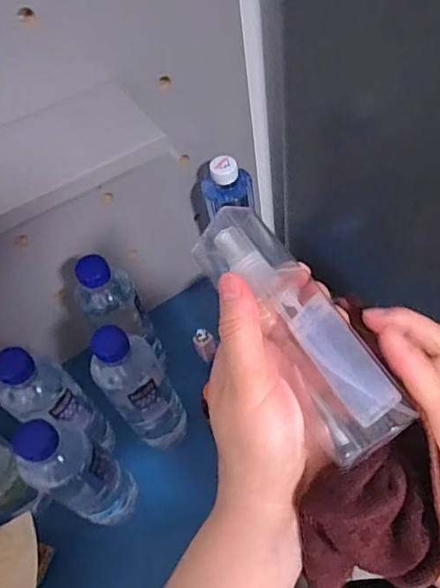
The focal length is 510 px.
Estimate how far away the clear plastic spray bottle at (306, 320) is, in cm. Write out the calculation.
Endpoints: (217, 212), (383, 445)
Physical size ≈ 15.6 cm
Size in the image = √((383 − 217)² + (445 − 212)²) = 286 px
Distance from the camera = focal length × physical size / size in the image = 510 × 15.6 / 286 = 27.8 cm
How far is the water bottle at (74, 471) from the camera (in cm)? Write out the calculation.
Endpoints: (14, 433), (135, 506)
Physical size ≈ 13.9 cm
Size in the image = √((135 − 14)² + (506 − 433)²) = 141 px
Distance from the camera = focal length × physical size / size in the image = 510 × 13.9 / 141 = 50.3 cm
